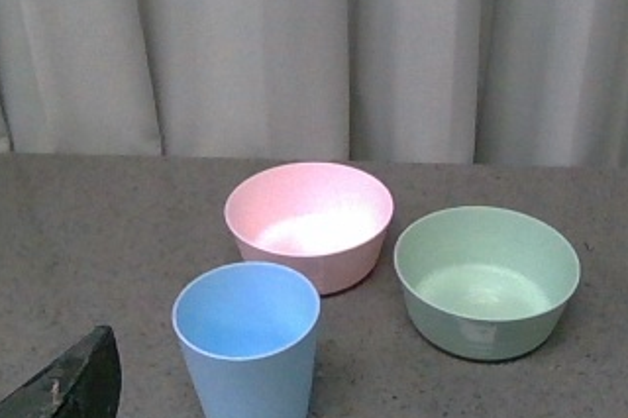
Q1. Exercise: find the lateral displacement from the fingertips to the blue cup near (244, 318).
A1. Left by 0.076 meters.

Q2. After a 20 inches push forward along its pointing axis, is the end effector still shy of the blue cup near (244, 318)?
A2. No.

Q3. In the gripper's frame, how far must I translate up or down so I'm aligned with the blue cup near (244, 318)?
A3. Down by 0.229 meters.

